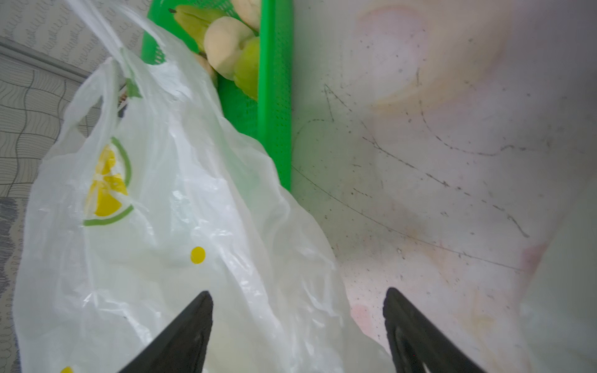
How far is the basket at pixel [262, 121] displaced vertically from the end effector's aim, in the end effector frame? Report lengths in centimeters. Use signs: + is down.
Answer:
-5.2
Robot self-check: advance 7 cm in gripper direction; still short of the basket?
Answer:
Yes
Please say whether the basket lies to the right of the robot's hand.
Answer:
No
